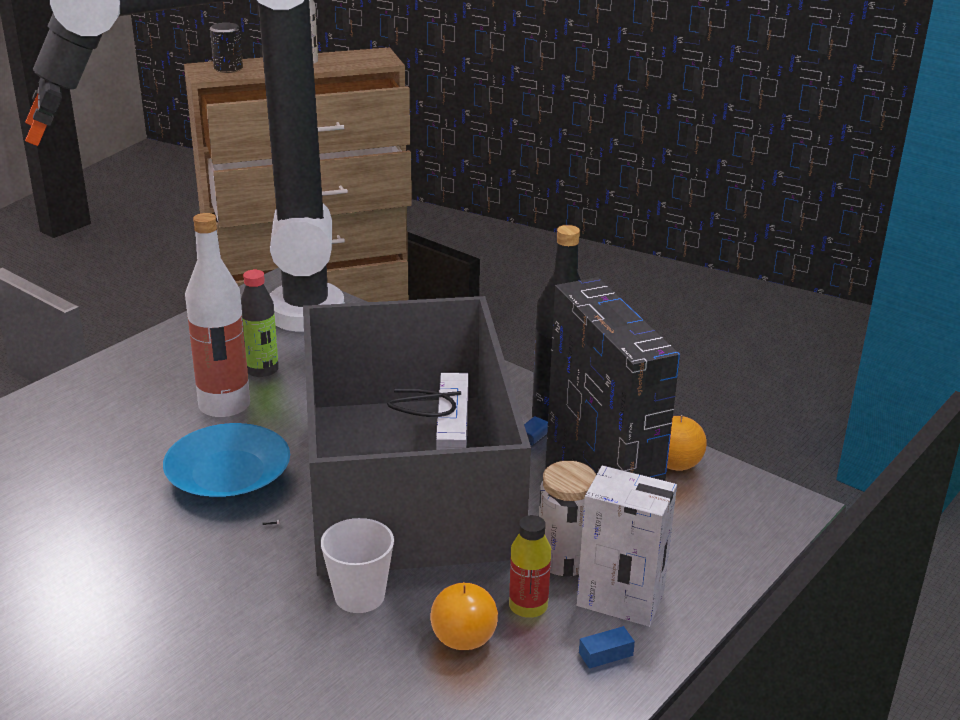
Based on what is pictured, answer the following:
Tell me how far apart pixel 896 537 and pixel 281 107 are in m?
1.059

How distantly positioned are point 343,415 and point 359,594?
1.391 ft

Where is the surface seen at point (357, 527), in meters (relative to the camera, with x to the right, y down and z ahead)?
(-0.147, 0.200, 1.498)

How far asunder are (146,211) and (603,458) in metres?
3.323

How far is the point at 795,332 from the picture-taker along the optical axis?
383.0 centimetres

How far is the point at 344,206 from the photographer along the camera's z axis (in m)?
3.259

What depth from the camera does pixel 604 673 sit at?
1403 millimetres

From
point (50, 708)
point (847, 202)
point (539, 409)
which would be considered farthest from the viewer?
point (847, 202)

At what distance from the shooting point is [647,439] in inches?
58.40

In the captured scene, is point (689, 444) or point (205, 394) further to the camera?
point (205, 394)

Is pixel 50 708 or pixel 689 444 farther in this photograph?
pixel 689 444

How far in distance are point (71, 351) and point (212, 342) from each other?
5.514 ft

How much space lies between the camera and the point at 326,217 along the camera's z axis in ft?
6.619

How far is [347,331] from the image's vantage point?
70.44 inches

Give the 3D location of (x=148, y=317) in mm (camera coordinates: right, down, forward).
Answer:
(-1017, -130, 3844)

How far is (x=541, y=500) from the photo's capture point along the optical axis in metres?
1.504

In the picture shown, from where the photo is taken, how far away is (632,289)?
4.053 m
